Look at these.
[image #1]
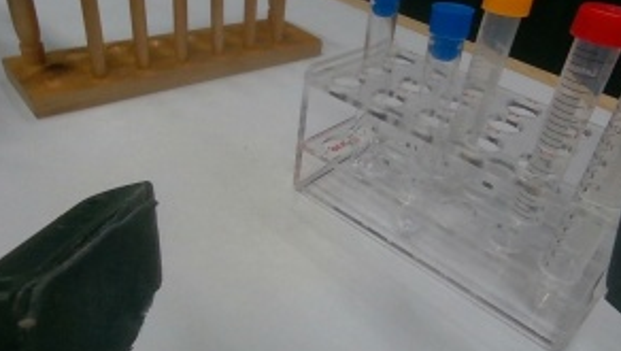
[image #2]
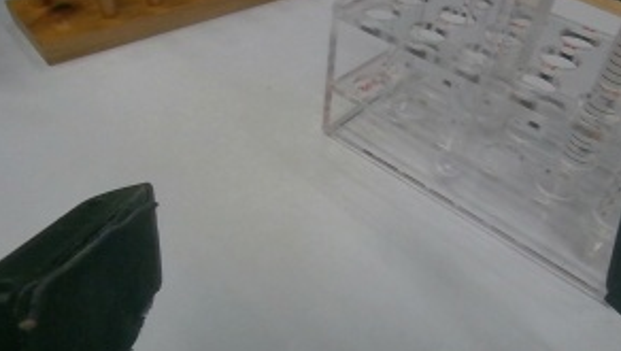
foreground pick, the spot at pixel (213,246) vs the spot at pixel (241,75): spot at pixel (213,246)
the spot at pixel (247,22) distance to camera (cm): 33.3
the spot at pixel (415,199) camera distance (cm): 21.6
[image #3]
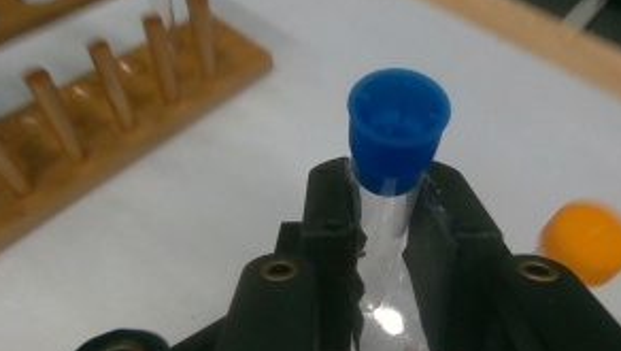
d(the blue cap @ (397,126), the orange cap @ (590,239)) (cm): 8.2
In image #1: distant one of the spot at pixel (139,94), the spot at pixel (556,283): spot at pixel (139,94)
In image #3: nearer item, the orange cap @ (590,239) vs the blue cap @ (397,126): blue cap
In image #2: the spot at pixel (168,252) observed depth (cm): 18.9
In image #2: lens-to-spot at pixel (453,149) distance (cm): 19.9
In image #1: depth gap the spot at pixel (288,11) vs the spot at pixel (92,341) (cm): 46.6
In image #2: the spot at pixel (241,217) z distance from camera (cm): 20.3
